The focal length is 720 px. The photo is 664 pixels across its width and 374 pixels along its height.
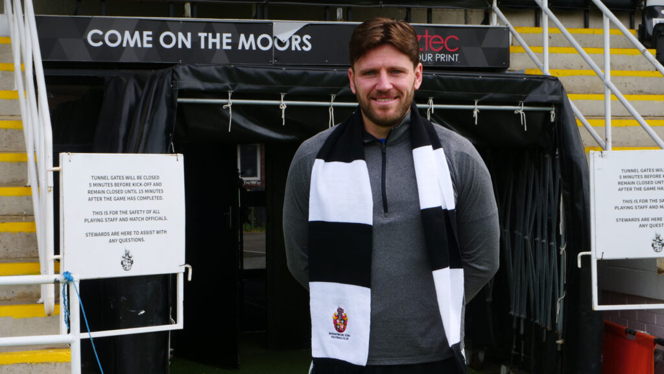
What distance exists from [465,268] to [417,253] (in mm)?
272

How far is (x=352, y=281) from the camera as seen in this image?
1.94m

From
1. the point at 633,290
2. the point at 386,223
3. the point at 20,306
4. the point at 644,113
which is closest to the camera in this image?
the point at 386,223

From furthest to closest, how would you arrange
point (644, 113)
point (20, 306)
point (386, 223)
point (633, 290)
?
1. point (644, 113)
2. point (633, 290)
3. point (20, 306)
4. point (386, 223)

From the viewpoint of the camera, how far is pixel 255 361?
7164 mm

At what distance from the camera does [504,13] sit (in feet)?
24.9

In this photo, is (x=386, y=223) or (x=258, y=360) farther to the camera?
(x=258, y=360)

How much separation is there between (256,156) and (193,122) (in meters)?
20.1

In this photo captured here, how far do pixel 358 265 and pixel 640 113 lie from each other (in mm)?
5532

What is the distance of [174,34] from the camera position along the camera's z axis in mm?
5746

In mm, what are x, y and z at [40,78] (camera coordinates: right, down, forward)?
(-1695, -633, 4172)

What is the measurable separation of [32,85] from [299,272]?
2835 millimetres

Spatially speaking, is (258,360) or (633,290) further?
(258,360)

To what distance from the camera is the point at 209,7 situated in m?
7.24

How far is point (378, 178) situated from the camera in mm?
1997

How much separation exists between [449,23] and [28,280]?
5.59 m

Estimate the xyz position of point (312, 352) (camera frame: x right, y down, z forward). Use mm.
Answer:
(-55, 476, 2059)

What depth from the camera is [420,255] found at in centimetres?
194

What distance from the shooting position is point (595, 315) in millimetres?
5055

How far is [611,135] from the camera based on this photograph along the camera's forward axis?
6203 millimetres

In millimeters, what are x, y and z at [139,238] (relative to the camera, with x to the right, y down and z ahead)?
(-1148, 306, 4285)

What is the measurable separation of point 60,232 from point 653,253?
3.77m

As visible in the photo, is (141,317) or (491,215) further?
(141,317)
